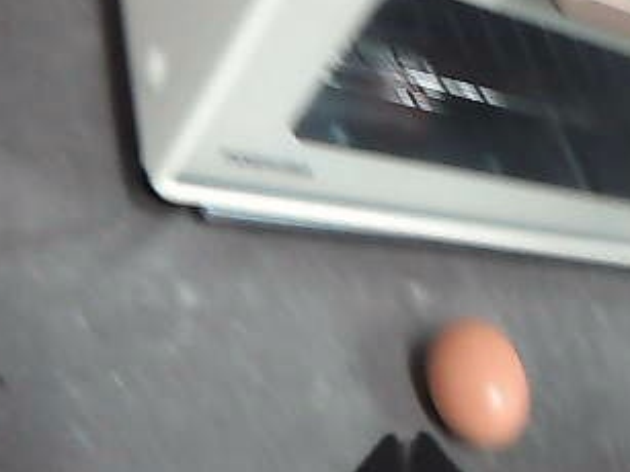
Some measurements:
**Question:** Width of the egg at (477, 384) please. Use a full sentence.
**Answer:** Width-wise, the egg at (477, 384) comes in at 4.5 centimetres.

